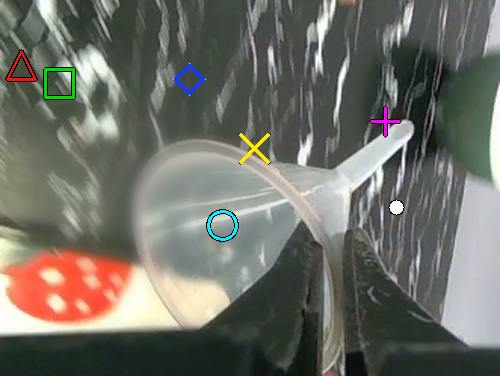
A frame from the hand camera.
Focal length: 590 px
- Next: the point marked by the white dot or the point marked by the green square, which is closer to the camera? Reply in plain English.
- Weighing the point marked by the white dot against the point marked by the green square for camera distance, the nearer is the point marked by the green square.
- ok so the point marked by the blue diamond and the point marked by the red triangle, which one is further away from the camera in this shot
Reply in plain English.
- Seen from the camera, of the point marked by the blue diamond and the point marked by the red triangle the further one is the point marked by the blue diamond.
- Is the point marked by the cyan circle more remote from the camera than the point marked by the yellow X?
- no
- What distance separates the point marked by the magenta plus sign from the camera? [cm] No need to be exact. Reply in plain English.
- From the lens, the point marked by the magenta plus sign is about 53 cm away.
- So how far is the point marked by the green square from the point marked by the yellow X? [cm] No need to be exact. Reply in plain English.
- The distance separating the point marked by the green square and the point marked by the yellow X is roughly 15 cm.
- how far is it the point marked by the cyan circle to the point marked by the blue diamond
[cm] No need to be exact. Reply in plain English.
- Going straight from the point marked by the cyan circle to the point marked by the blue diamond covers 17 cm.
